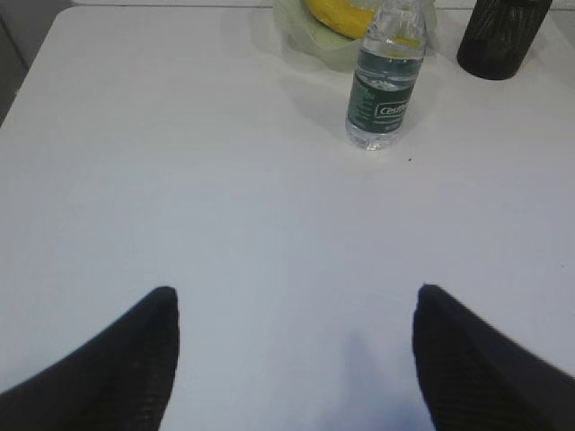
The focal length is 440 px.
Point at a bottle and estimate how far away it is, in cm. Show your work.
Position in the image: (392, 48)
Endpoints: (355, 66), (415, 79)
Span in the image = √((415 - 355)² + (79 - 66)²) = 61 px
Physical span ≈ 5.6 cm
Depth = focal length × physical span / span in the image = 440 × 5.6 / 61 = 40.4 cm
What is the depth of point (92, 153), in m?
0.458
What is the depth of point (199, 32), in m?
0.605
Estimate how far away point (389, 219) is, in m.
0.419
